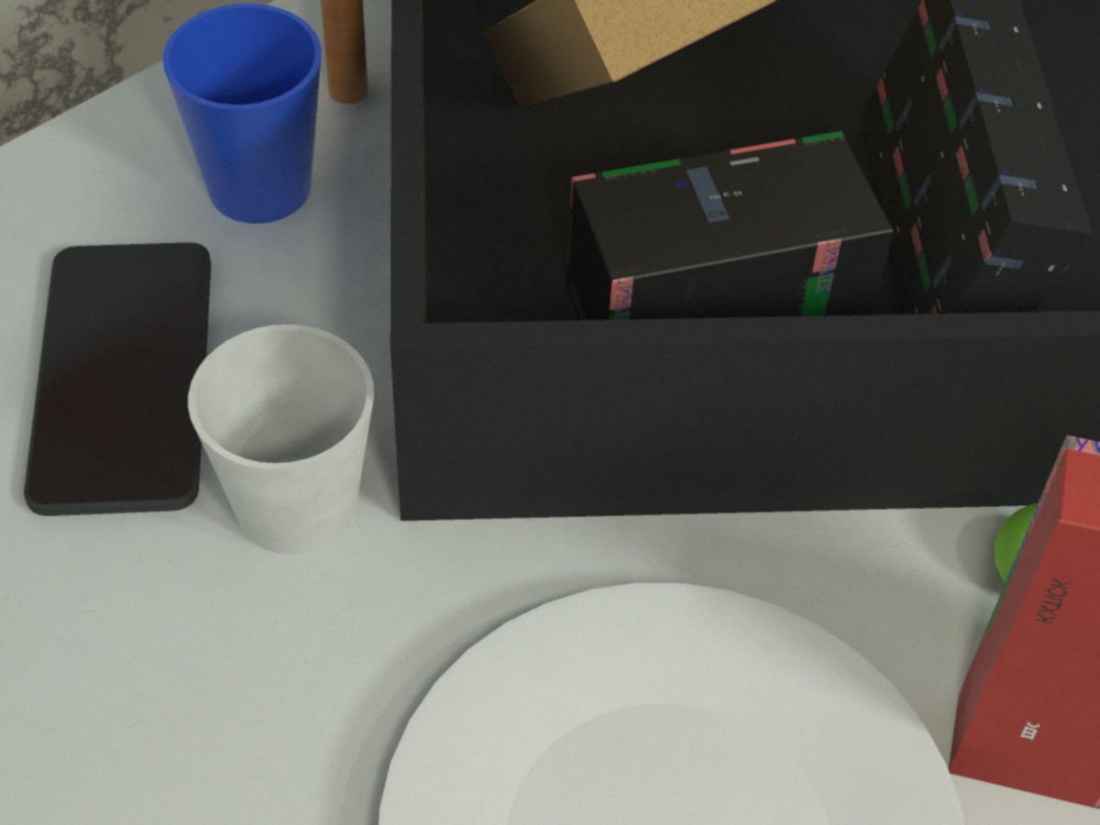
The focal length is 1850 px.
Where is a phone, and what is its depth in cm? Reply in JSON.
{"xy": [119, 380], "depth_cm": 85.4}
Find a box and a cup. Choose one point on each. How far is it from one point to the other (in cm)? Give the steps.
Box: at (729, 236), depth ~ 82.7 cm
Cup: at (286, 420), depth ~ 82.0 cm
Difference across the image ~ 21.4 cm
Depth difference = 82.7 - 82.0 = 0.7 cm
Straight-line distance = sqrt(difference across the image**2 + depth difference**2) = sqrt(21.4**2 + 0.7**2) = 21.4 cm
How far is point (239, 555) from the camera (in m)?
0.81
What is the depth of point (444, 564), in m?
0.81
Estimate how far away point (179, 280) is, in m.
0.89
